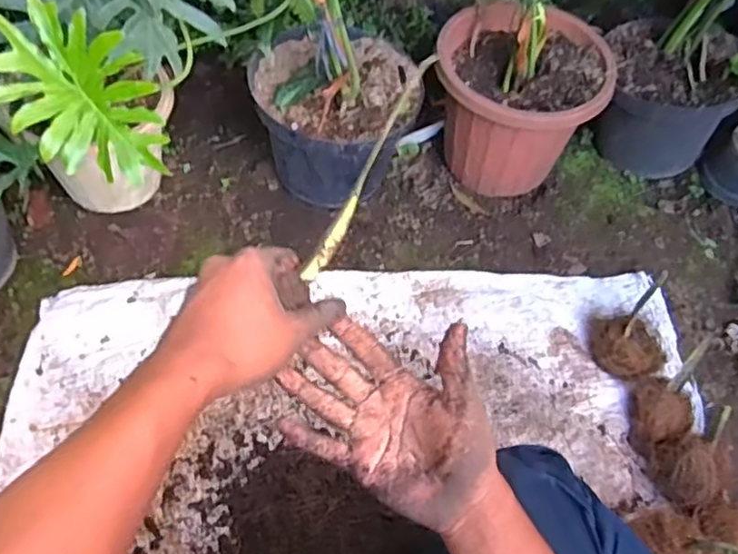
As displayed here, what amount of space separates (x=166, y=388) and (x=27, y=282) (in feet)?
2.533

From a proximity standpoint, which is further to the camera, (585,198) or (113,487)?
(585,198)

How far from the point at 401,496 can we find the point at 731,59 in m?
1.077

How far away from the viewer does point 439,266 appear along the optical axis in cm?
110.1

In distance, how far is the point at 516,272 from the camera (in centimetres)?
108.8

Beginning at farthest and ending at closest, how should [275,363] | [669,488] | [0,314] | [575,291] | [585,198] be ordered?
[585,198]
[575,291]
[0,314]
[669,488]
[275,363]

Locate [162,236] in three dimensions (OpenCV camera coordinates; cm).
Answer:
(-33.9, -6.2, 107.2)

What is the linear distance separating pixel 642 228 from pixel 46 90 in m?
0.989

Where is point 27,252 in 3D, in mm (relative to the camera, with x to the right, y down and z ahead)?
(-535, -33, 1023)

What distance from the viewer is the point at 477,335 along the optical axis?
998 millimetres

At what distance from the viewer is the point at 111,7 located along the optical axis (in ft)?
2.383

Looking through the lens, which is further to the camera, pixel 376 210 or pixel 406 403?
pixel 376 210

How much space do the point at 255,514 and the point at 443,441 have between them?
16.45 inches

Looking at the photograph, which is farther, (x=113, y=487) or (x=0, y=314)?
(x=0, y=314)

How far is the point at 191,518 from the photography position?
2.582 ft

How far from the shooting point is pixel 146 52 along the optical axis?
716mm

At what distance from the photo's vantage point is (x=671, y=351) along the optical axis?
3.262 ft

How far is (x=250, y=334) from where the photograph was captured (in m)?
0.397

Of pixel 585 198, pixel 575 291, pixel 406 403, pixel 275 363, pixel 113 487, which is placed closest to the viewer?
pixel 113 487

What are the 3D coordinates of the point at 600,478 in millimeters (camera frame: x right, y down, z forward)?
(332, 290, 884)

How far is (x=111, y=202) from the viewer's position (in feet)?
3.513

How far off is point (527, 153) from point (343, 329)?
0.753m

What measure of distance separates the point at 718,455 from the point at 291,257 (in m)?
0.695
